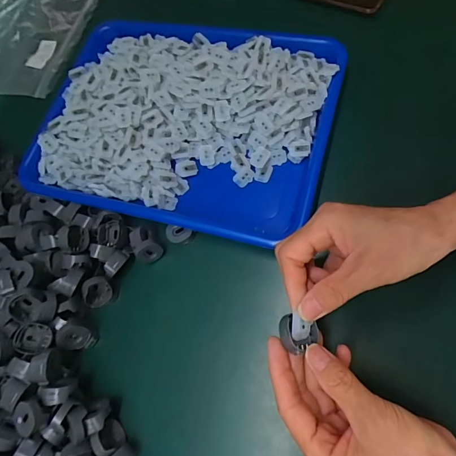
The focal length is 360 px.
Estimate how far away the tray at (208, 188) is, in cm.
39.8
